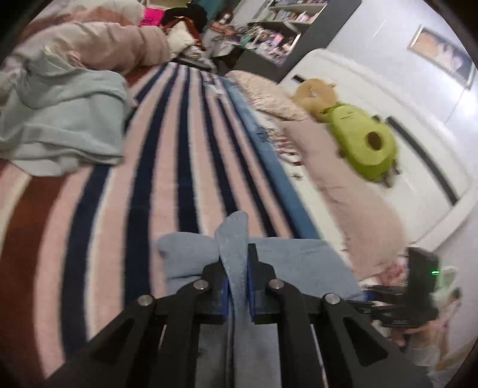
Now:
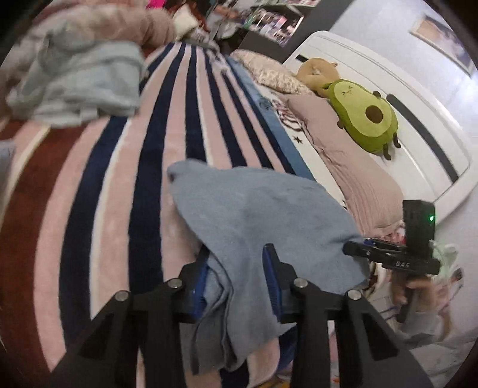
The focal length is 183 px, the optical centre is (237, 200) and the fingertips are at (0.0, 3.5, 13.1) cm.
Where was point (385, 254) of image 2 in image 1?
[382, 316]
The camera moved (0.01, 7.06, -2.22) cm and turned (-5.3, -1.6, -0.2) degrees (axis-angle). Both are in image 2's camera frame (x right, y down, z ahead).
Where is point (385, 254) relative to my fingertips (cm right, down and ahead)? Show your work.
Match in image 1: (382, 316)
Lens distortion: too large to triangulate
Estimated depth ≈ 17.2 cm
Right of the camera ≈ 19.3 cm
Down from the camera ≈ 7.1 cm
From the fingertips = (right, down, depth) − fingertips = (19.3, 7.1, 17.2) − (0.0, 3.5, 13.1) = (19.3, 3.6, 4.1) cm
If I closed now, would that point be between the fingertips? no
